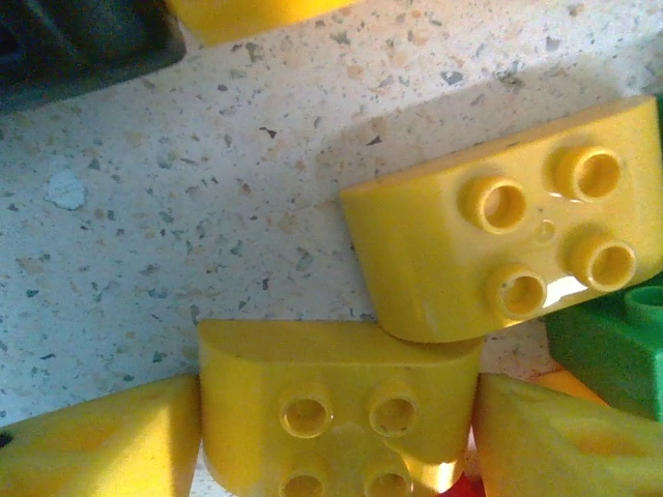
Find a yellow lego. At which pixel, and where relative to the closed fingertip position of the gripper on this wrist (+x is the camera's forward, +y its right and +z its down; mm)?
[332,357], offset (-17, -1, -14)

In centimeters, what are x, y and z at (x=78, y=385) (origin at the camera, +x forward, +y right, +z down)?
(9.2, -5.8, 3.2)

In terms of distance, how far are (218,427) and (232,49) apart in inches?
2.93

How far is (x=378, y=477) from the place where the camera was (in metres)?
0.075

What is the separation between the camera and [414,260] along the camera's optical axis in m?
0.073

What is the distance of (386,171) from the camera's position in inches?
3.35

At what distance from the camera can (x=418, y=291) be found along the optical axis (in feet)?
0.246

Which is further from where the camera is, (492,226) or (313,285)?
(313,285)

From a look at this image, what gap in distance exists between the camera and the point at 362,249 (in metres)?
0.083

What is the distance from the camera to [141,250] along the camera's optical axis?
0.086m

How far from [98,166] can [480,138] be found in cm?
7.9

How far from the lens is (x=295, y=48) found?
0.078 metres

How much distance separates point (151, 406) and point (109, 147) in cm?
5.1

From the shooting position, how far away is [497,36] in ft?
0.262

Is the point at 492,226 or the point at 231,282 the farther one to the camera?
the point at 231,282

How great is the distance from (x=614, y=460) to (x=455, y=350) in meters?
0.029

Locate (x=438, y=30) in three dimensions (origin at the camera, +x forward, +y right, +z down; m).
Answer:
(0.079, 0.021, -0.043)
